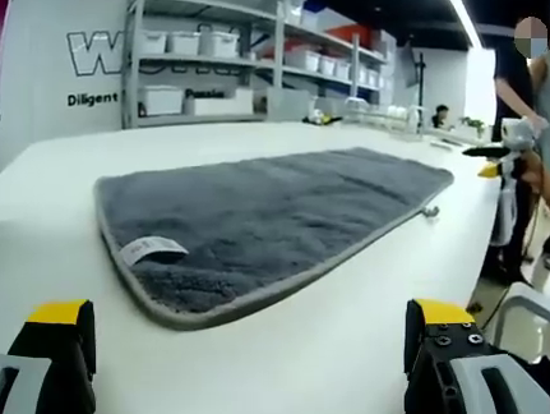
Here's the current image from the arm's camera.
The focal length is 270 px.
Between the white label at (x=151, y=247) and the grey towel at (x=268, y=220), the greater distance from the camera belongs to the grey towel.
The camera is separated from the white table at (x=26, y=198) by 28 cm.
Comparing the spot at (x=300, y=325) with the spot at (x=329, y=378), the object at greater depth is the spot at (x=300, y=325).
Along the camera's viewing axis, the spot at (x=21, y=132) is 157 cm out.
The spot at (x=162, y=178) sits 40 cm from the camera.
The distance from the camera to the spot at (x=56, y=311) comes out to 7 cm.
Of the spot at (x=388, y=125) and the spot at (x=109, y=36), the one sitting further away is the spot at (x=109, y=36).
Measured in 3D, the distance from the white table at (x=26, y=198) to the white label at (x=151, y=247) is 29 cm.
